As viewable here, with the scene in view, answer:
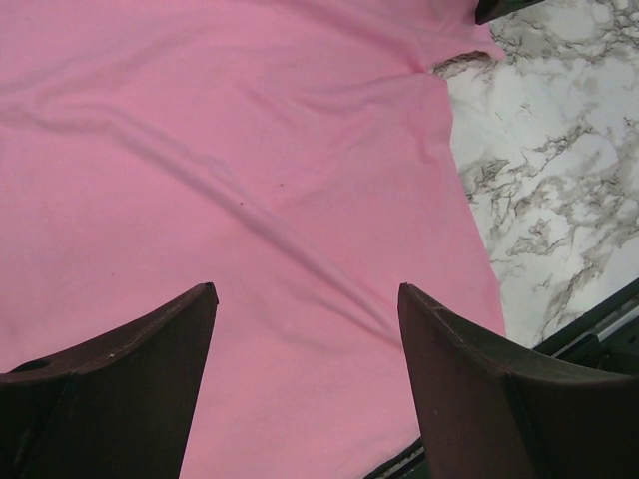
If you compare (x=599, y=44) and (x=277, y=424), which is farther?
(x=599, y=44)

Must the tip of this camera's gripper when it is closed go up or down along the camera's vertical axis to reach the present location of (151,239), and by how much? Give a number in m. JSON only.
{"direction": "up", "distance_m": 0.022}

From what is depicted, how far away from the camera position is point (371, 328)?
14.17 inches

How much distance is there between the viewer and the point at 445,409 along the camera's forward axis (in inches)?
3.72

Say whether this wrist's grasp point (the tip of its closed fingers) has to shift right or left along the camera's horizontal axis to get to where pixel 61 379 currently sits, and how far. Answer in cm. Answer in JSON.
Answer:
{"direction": "left", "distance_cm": 3.6}

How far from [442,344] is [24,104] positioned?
1.018 ft

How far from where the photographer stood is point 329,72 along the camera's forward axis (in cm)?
34.2

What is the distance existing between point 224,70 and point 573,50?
41.1 cm

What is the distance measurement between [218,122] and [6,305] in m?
0.197

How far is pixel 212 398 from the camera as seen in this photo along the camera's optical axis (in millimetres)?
310

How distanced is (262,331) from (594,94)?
0.481m

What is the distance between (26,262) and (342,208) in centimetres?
24.1

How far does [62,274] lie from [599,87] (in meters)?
0.598

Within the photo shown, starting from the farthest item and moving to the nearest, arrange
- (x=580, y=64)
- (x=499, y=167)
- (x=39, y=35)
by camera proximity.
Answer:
1. (x=580, y=64)
2. (x=499, y=167)
3. (x=39, y=35)

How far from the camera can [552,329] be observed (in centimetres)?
44.9

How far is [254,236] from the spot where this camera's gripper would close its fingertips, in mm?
180

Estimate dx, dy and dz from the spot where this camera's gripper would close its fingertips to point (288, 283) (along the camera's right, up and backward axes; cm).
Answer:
(-2.2, -1.5, -18.2)

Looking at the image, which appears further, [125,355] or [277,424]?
[277,424]

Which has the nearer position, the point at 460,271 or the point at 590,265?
the point at 460,271

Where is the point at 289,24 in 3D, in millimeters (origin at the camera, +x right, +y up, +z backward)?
(-28, 186, -329)

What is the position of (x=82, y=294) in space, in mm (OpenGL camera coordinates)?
(-171, -36, -277)

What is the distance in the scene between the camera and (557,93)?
1.466 feet

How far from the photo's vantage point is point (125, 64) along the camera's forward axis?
0.934 feet

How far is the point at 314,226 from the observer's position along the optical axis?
1.112 feet

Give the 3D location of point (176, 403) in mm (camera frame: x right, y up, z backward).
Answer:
(-41, -45, -109)

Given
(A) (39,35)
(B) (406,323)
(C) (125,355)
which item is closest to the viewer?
(C) (125,355)

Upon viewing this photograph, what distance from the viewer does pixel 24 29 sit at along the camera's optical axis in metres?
0.263
